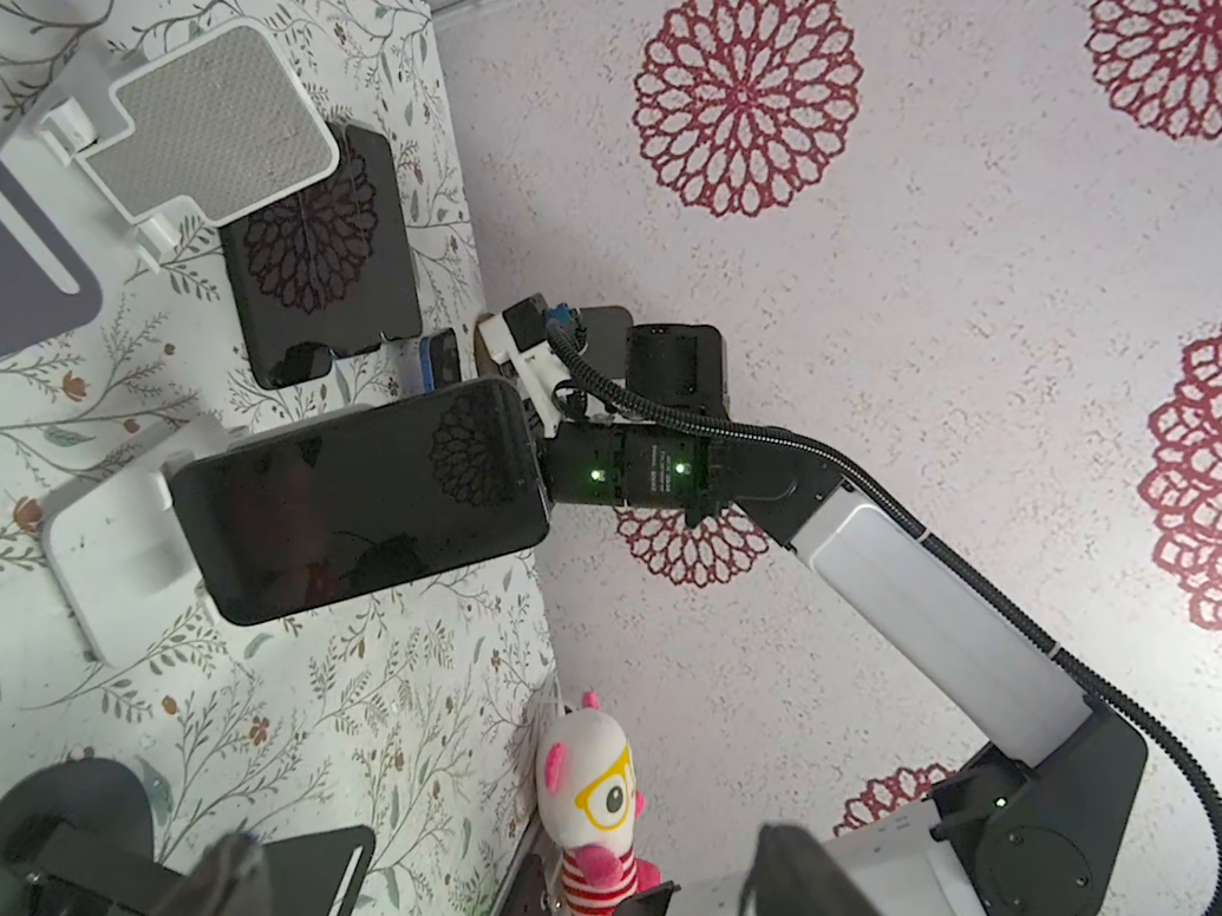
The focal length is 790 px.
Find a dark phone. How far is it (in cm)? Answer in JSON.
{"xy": [387, 496], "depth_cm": 32.3}
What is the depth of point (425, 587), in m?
0.584
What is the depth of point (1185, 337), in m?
0.679
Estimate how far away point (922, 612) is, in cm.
49.4
